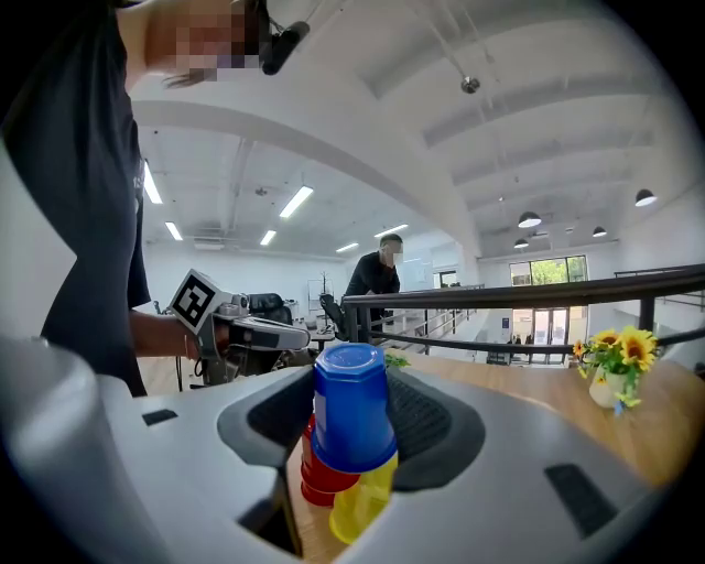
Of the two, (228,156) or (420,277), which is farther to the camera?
(420,277)

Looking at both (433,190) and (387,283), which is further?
(433,190)

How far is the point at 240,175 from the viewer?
2.458m

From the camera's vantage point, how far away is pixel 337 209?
4668mm

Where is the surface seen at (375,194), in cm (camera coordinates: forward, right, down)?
(403.2, 62.9, -243.4)

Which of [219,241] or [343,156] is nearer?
[343,156]

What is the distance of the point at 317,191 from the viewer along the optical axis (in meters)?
3.681

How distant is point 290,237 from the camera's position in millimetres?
5967

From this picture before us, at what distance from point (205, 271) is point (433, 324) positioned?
634.6cm

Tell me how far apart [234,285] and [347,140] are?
5529 mm

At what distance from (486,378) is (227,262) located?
6441 mm

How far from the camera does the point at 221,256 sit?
470.1 cm

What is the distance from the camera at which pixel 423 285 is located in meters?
5.089

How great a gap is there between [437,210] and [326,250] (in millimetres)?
5140

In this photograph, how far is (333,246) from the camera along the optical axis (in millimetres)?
7029

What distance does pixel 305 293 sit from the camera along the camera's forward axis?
642.1 cm

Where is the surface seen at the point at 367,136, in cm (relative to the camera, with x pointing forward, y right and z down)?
(132.1, 16.1, -150.4)

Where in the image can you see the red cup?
[323,476]
